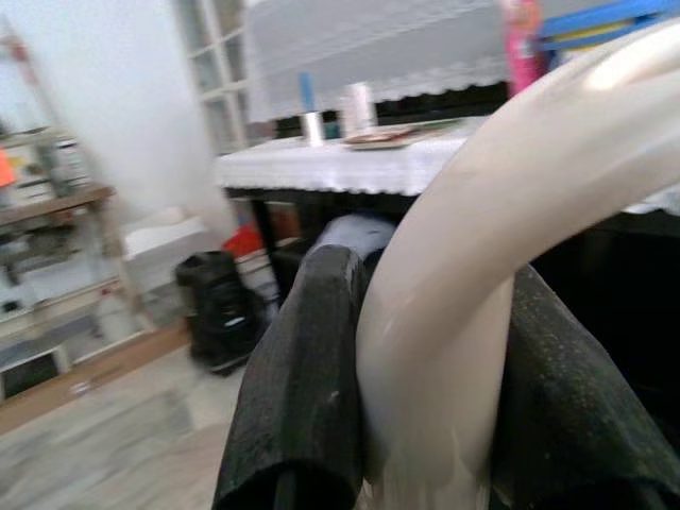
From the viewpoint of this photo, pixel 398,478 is 6.3 cm away.
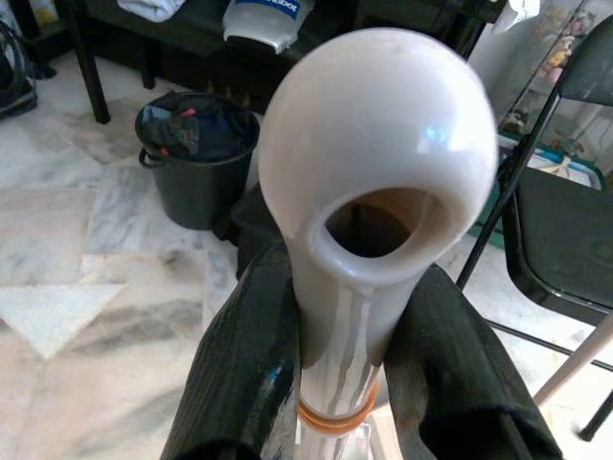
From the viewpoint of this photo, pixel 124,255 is 96.7 cm away.
